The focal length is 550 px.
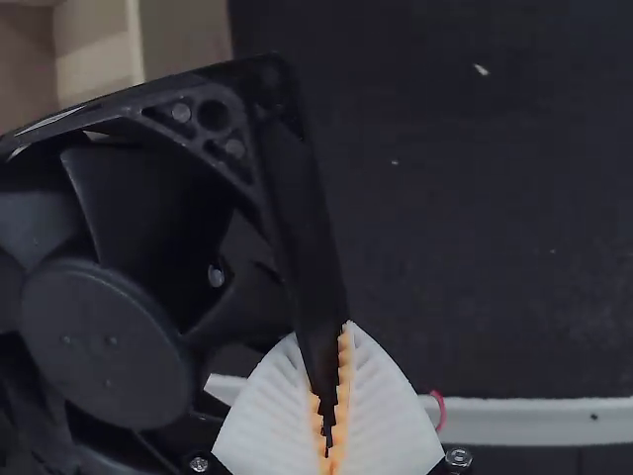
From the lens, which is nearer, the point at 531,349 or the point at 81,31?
the point at 531,349

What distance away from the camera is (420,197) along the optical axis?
0.291 m

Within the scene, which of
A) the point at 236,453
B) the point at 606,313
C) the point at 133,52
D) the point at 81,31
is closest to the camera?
the point at 236,453

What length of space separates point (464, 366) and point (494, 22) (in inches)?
7.71

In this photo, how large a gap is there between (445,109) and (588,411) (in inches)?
7.76

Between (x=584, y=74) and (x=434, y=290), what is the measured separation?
0.149 m

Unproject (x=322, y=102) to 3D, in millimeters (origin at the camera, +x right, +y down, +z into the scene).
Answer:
(-1, -83, 298)

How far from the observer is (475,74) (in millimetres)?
263

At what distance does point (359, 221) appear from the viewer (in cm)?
30.7

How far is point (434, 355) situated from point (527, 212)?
10.0cm

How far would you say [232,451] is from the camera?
4.24 inches

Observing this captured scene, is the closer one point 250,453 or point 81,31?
point 250,453

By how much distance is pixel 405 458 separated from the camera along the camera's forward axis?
10.6 centimetres

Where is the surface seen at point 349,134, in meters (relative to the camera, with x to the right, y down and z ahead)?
(0.014, -0.064, 0.297)

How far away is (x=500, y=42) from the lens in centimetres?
25.3

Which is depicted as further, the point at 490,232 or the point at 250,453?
the point at 490,232

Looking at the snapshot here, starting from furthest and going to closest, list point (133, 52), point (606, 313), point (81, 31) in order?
1. point (81, 31)
2. point (606, 313)
3. point (133, 52)

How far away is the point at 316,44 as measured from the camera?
0.290 m

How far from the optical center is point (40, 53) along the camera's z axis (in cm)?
34.7

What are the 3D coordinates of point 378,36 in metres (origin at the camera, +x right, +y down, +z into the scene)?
(0.030, -0.116, 0.276)

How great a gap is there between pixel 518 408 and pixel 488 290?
0.078 meters

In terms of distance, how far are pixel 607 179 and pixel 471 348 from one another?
0.410 ft

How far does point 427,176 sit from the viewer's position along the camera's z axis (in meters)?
0.287
